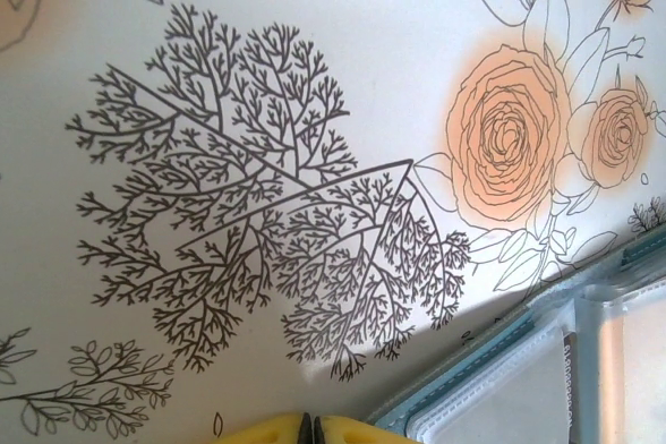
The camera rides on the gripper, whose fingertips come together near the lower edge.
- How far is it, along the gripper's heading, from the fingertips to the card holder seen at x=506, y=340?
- 1.9 cm
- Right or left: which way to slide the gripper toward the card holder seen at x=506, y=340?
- right
